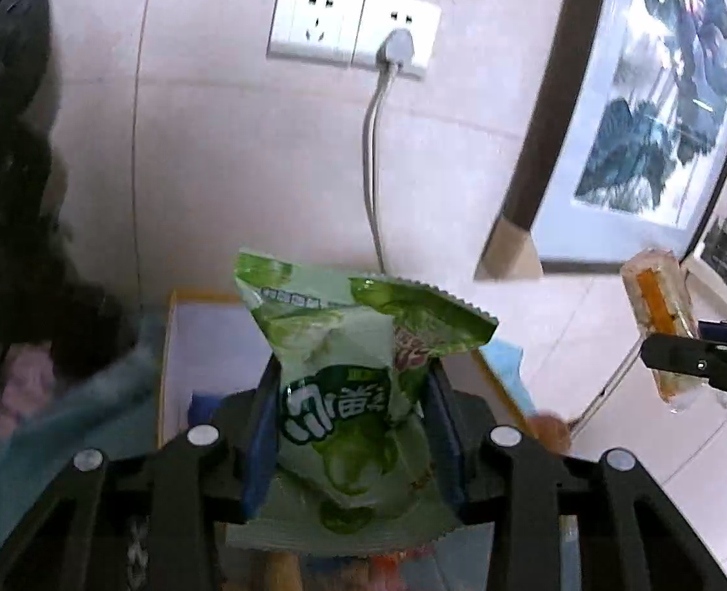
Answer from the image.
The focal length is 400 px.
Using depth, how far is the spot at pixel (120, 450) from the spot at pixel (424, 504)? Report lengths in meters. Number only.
0.361
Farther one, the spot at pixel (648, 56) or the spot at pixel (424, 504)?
spot at pixel (648, 56)
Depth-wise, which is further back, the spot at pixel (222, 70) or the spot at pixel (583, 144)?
spot at pixel (583, 144)
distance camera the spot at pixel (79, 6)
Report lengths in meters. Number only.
0.230
